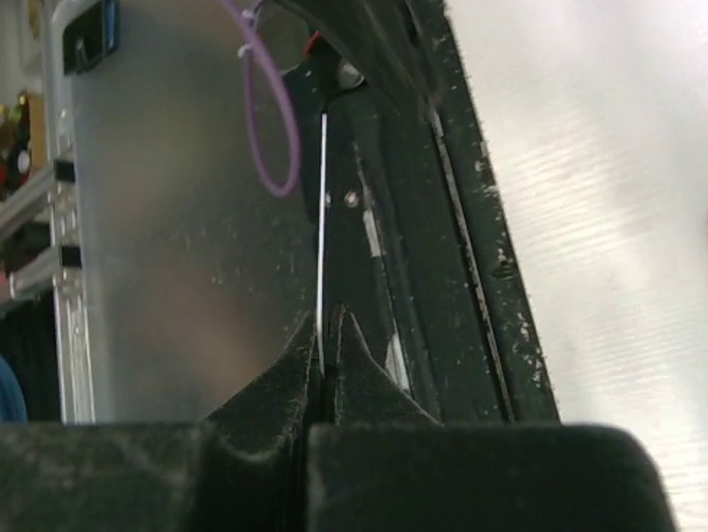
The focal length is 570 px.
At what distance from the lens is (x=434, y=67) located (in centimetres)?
39.5

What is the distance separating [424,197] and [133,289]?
38.0 centimetres

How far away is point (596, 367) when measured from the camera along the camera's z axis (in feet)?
1.040

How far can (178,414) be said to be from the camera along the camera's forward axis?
560 millimetres

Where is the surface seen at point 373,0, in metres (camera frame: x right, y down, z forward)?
(0.004, -0.048, 0.101)

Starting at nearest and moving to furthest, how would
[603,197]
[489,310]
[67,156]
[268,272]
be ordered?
[603,197] < [489,310] < [268,272] < [67,156]

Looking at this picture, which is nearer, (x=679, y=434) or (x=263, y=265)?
(x=679, y=434)

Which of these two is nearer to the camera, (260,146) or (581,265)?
(581,265)

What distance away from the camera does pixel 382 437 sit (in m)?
0.034

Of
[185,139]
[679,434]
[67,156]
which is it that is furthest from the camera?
[67,156]

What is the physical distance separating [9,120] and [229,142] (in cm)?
194.3

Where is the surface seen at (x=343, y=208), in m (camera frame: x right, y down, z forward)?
(-0.008, -0.044, 0.438)

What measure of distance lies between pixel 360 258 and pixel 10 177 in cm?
202.7

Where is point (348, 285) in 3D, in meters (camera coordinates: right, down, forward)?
(-0.004, 0.014, 0.430)

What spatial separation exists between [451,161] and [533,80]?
0.242 feet

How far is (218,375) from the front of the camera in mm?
522

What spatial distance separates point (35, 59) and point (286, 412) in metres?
2.696

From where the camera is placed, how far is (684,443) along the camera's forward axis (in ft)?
0.945

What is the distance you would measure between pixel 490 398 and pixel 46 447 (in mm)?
347

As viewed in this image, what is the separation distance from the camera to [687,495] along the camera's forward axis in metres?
0.286

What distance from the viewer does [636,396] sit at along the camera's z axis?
0.994 feet

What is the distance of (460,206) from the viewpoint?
37.9 cm

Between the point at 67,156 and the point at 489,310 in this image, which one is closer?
the point at 489,310
